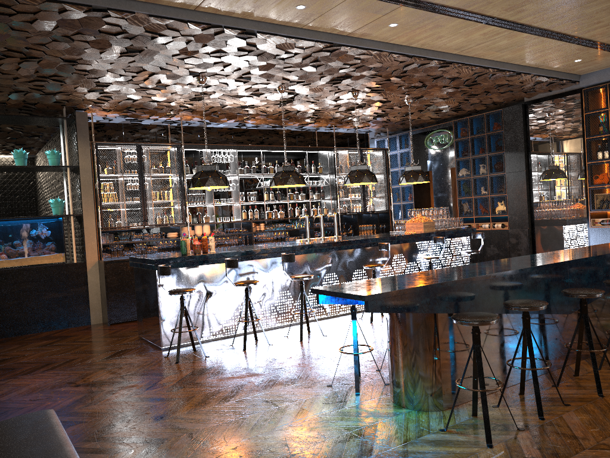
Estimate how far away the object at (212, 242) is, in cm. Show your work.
Edge pixels: (211, 233), (212, 253)
Physical size: about 27.1 cm
Size in pixels = sqrt((212 - 211)^2 + (253 - 233)^2) = 20 px
Focal length: about 530 px
Distance from the camera = focal length * physical size / size in pixels = 530 * 27.1 / 20 = 718.1 cm
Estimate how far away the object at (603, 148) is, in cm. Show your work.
Edge pixels: (604, 138), (604, 158)
Physical size: about 36.8 cm
Size in pixels = 158 - 138 = 20 px
Distance from the camera = focal length * physical size / size in pixels = 530 * 36.8 / 20 = 975.2 cm
